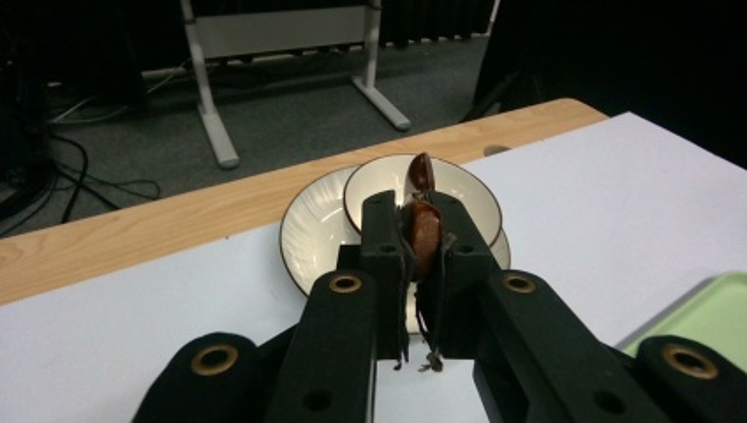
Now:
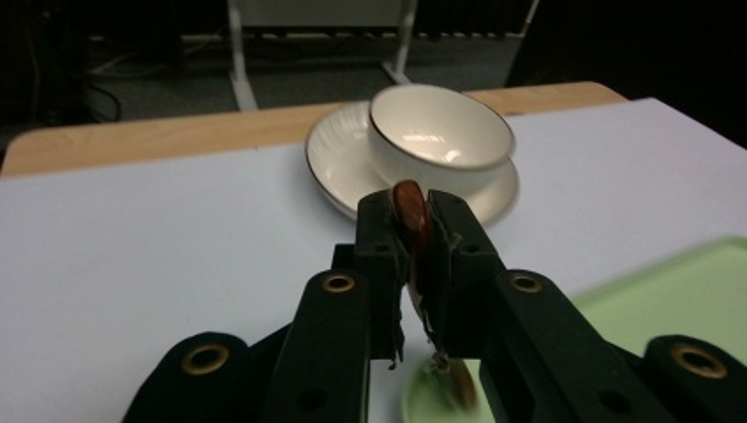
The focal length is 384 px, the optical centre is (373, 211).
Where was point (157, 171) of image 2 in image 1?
[120, 284]
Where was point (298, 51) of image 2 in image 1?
[266, 76]
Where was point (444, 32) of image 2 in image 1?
[411, 39]
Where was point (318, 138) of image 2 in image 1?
[291, 220]
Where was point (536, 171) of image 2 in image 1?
[525, 219]
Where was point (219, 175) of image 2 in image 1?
[189, 278]
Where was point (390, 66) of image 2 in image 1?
[360, 81]
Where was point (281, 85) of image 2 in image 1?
[252, 113]
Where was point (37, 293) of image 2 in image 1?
out of view
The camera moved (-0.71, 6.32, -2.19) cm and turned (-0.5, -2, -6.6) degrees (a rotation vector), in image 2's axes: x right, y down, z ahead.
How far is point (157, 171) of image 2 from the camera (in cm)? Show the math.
Same point in image 1: (120, 284)
Lens distortion: small
Without the rotation = (120, 284) rotated by (0.5, 2, 6.6) degrees = (133, 251)
Shift in y = 251 - 171 = 80 px
Pixels from centre = 251 - 211 = 40 px
Depth = (focal length × move down - pixels from centre × move ahead) / shift = (384 × 6.32 - 40 × (-2.19)) / 80 = (2426.88 - (-87.6)) / 80 = 2514.48 / 80 = 31.4 cm
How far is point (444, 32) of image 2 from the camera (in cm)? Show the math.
Same point in image 1: (411, 39)
Lens distortion: small
Without the rotation = (411, 39) rotated by (0.5, 2, 6.6) degrees = (445, 40)
Shift in y = 40 - 32 = 8 px, too small to triangulate
Estimated depth ≈ 228.9 cm
